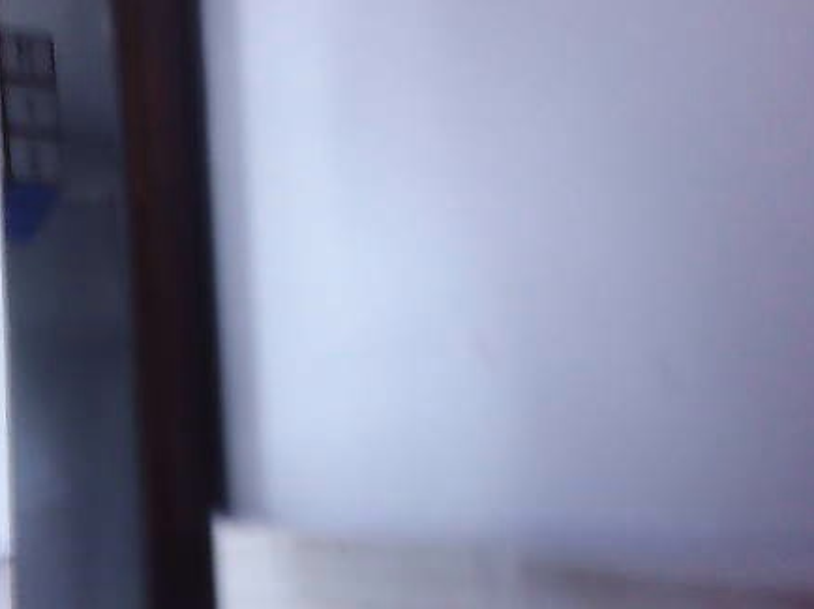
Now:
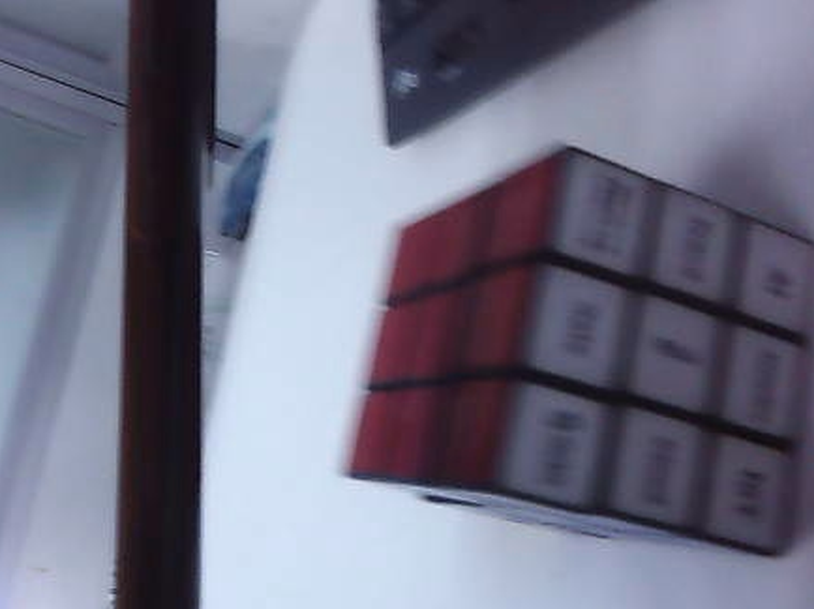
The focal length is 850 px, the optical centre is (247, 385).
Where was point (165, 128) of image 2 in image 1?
moved
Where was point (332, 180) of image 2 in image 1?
out of view
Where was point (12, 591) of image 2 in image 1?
out of view
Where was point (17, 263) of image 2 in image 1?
out of view
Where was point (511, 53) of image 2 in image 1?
out of view
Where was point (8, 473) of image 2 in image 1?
out of view
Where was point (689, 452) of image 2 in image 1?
out of view
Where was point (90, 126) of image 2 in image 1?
out of view
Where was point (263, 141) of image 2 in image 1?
out of view
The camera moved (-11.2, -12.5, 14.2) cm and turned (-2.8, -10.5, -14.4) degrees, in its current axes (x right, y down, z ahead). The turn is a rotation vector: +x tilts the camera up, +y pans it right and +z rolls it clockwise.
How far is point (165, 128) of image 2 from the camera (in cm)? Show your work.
Same point in image 1: it moved, so can't triangulate
Depth by eye ≈ 7.8 cm
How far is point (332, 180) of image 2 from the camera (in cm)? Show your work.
Same point in image 1: out of view, so can't triangulate
Depth by eye ≈ 42.5 cm
